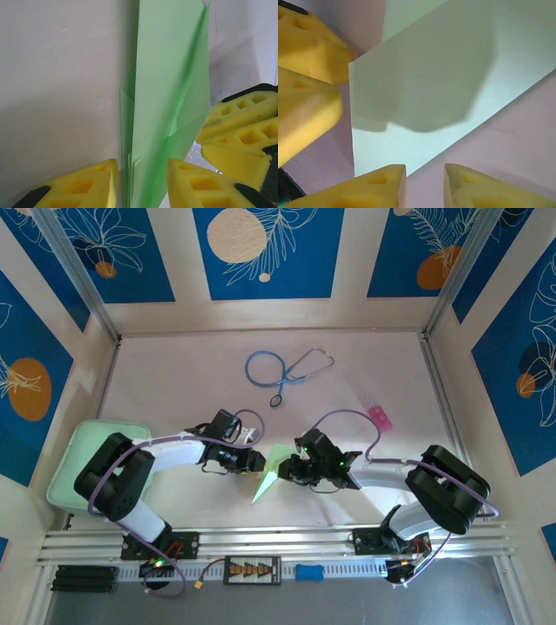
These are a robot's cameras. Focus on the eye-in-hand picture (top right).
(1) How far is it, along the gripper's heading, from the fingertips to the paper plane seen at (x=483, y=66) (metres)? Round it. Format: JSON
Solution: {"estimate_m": 0.02}
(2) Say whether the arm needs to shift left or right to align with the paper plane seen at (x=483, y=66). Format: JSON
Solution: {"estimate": "right"}
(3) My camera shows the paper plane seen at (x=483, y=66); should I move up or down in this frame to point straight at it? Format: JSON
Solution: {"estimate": "up"}
